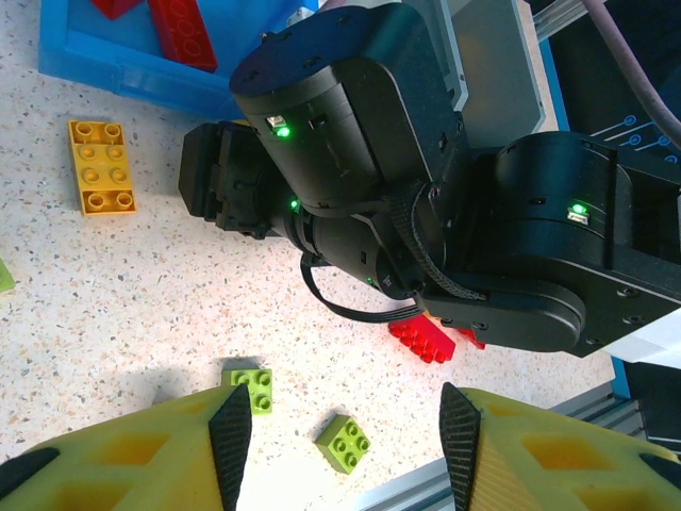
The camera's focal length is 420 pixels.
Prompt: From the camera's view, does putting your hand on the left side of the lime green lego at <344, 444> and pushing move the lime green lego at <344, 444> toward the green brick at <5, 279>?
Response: no

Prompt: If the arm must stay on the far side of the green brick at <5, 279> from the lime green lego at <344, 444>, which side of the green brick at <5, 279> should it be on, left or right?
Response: left

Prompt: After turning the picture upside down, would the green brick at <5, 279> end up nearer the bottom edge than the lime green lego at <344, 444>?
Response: yes

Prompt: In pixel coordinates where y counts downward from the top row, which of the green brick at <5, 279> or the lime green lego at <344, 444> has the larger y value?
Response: the lime green lego

